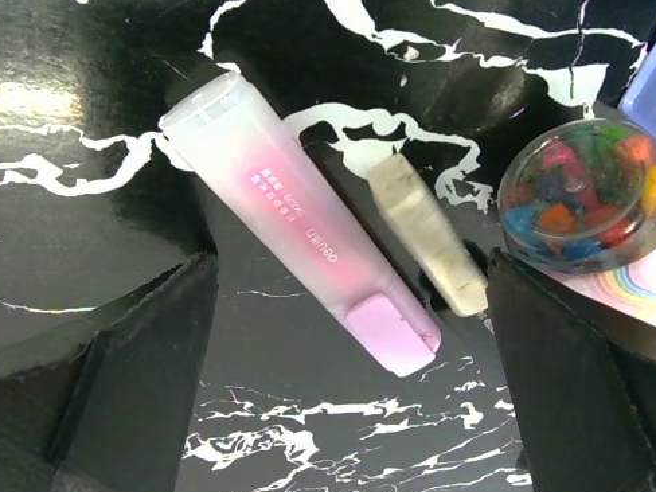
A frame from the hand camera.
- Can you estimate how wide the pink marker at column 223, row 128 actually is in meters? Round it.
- 0.02 m
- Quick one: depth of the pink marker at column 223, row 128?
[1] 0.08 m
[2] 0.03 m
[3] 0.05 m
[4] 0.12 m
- [4] 0.12 m
